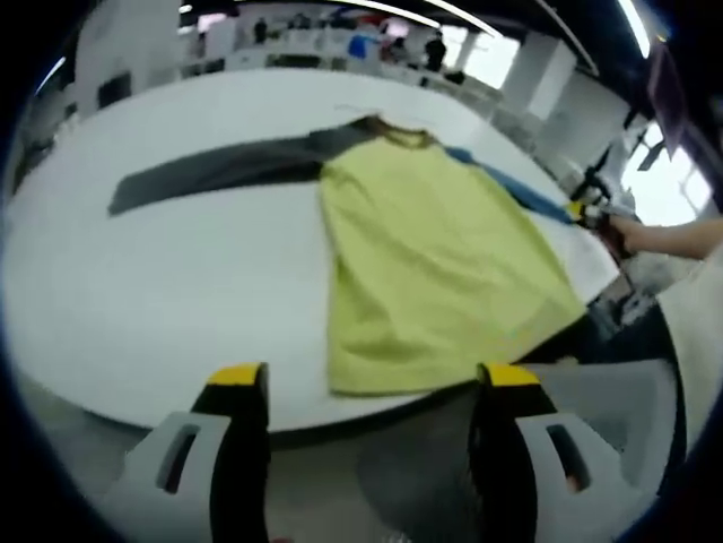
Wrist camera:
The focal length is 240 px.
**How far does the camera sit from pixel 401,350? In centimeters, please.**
16.7

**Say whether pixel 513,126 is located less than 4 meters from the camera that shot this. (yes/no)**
Yes.

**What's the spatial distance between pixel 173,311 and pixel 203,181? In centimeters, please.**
16.8

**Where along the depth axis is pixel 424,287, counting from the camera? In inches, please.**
8.3

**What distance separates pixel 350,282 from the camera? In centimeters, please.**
19.4

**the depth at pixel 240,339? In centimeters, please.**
14.7

